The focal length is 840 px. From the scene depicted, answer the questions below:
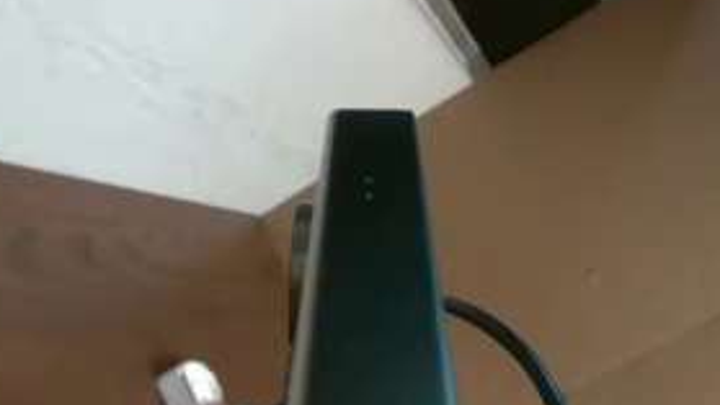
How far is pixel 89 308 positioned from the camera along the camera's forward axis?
2.393ft

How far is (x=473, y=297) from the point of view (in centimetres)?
112.4

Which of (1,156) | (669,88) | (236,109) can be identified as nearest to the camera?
(1,156)

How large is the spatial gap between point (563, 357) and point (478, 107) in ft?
1.172

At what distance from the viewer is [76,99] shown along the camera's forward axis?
0.682 m

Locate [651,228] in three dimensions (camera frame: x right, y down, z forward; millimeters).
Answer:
(371, 33, 1056)

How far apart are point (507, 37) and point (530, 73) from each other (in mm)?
69

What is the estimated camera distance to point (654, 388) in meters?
1.031

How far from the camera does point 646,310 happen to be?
1.046 metres

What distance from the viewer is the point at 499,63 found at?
1183mm

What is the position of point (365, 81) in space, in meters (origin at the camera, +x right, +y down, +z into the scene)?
(0.007, -0.137, 0.953)

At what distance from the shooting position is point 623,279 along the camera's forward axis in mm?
1061

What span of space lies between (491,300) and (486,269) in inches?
1.65

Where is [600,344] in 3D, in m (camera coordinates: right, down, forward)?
(0.307, 0.181, 1.060)

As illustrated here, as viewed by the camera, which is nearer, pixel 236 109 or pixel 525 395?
pixel 236 109

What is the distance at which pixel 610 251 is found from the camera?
42.15 inches

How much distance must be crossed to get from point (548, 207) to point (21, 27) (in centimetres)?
73.1

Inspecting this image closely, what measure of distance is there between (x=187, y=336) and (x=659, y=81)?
2.196 ft

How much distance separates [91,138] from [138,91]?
0.083 meters

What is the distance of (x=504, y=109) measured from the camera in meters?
1.147

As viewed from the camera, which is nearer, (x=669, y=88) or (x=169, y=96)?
(x=169, y=96)

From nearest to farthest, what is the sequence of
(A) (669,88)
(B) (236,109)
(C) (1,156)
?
(C) (1,156) → (B) (236,109) → (A) (669,88)
